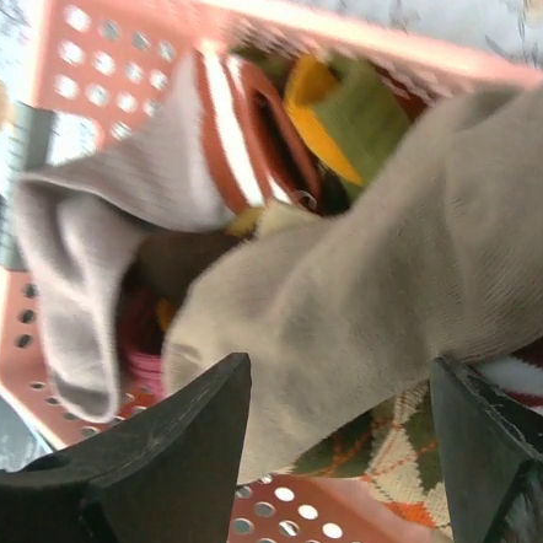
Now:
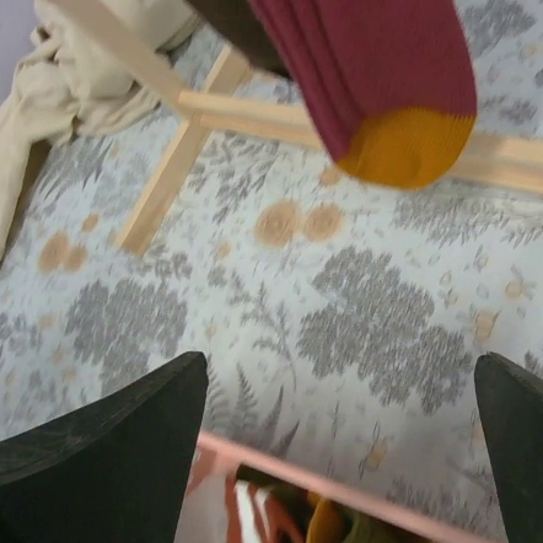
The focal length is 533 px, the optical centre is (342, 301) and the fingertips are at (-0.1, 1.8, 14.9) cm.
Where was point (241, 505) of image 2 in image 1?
[211, 77]
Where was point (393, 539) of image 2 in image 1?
[397, 103]
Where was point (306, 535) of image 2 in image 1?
[286, 94]
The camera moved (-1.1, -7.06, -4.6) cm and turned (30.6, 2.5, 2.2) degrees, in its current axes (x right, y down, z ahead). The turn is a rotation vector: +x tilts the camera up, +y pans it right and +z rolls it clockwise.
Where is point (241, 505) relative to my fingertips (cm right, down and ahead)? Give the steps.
In image 1: (211, 77)
Lens distortion: small
Corrected for the turn = (211, 77) rotated by (-30.6, -2.5, -2.2) degrees = (193, 379)
Parallax in y = 379 − 505 = -126 px
Pixels from centre = 379 − 301 = 78 px
Depth = (focal length × move down − pixels from centre × move ahead) / parallax = (533 × (-7.06) − 78 × (-4.6)) / (-126) = (-3762.98 − (-358.8)) / (-126) = -3404.18 / (-126) = 27.0 cm
Right of the camera = (x − centre x) × depth / focal length = (241 − 342) × 27.0 / 533 = -5.1 cm
Down from the camera = (y − centre y) × depth / focal length = (505 − 301) × 27.0 / 533 = 10.3 cm
Offset = (right, down, depth) − fingertips = (-5.1, 10.3, 27.0) − (-0.1, 1.8, 14.9) = (-5.0, 8.5, 12.1) cm
Would closing now pinch that exact spot? no
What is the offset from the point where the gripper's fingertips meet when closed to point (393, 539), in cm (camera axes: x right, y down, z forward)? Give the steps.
In image 1: (397, 103)
Lens distortion: small
Corrected for the turn = (397, 103) rotated by (-30.6, -2.5, -2.2) degrees = (369, 396)
Parallax in y = 396 − 539 = -143 px
Pixels from centre = 396 − 301 = 95 px
Depth = (focal length × move down − pixels from centre × move ahead) / parallax = (533 × (-7.06) − 95 × (-4.6)) / (-143) = (-3762.98 − (-437)) / (-143) = -3325.98 / (-143) = 23.3 cm
Right of the camera = (x − centre x) × depth / focal length = (393 − 342) × 23.3 / 533 = 2.2 cm
Down from the camera = (y − centre y) × depth / focal length = (539 − 301) × 23.3 / 533 = 10.4 cm
Offset = (right, down, depth) − fingertips = (2.2, 10.4, 23.3) − (-0.1, 1.8, 14.9) = (2.3, 8.6, 8.4) cm
Would closing now pinch that exact spot? no
